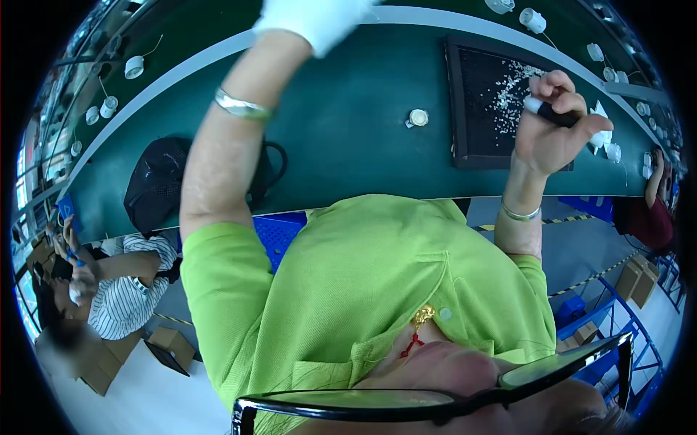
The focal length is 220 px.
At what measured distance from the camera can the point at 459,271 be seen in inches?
7.73

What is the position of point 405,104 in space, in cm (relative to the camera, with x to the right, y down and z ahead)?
(8.0, -19.2, 29.5)

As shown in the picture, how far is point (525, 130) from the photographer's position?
0.17 metres

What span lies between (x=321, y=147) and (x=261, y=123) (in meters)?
0.16

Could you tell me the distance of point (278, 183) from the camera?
0.34 metres

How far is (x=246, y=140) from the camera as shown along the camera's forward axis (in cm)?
16.9

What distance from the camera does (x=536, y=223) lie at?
237mm

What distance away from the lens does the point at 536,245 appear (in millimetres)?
253

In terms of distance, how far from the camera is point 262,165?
32.7 cm

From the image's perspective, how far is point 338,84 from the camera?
284mm

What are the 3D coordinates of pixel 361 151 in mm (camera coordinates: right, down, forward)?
(12, -120, 323)

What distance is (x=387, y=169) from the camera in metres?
0.33

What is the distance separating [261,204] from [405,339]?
0.971ft

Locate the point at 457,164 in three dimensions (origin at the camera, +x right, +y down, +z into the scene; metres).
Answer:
(0.162, -0.102, 0.310)
